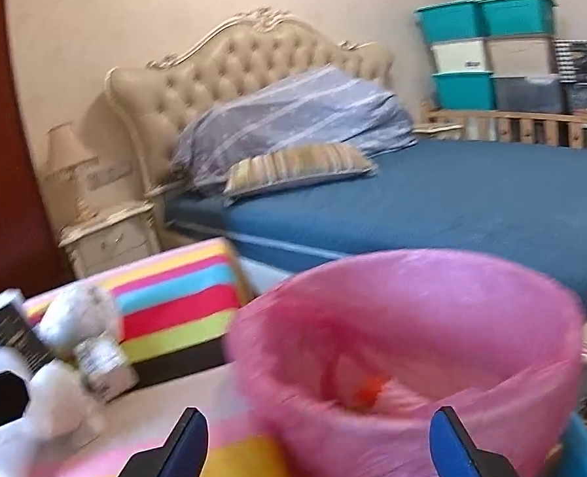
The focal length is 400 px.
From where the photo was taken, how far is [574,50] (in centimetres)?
213.5

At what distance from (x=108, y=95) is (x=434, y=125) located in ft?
8.020

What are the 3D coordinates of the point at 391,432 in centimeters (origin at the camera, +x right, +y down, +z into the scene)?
(4.3, 8.5, 16.0)

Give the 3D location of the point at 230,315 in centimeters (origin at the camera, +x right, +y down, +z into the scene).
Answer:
(-5.9, 7.0, 36.9)

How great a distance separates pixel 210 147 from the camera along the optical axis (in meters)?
1.782

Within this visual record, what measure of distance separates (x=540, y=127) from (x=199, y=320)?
10.144 ft

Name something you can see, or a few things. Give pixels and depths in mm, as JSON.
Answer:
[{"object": "pink-lined bin", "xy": [406, 368], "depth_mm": 370}]

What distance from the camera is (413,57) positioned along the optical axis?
10.374 ft

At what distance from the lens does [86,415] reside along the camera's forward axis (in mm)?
234

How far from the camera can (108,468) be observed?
0.202 m

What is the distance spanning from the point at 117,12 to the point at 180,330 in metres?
2.240

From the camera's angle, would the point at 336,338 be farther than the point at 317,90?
No

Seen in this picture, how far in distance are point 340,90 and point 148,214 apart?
3.807 feet

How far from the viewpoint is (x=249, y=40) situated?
2.240 meters

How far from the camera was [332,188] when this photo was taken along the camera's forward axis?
4.529ft

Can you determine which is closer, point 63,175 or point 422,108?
point 63,175

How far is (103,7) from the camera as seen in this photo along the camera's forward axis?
181.8cm

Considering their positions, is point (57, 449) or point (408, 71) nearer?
point (57, 449)
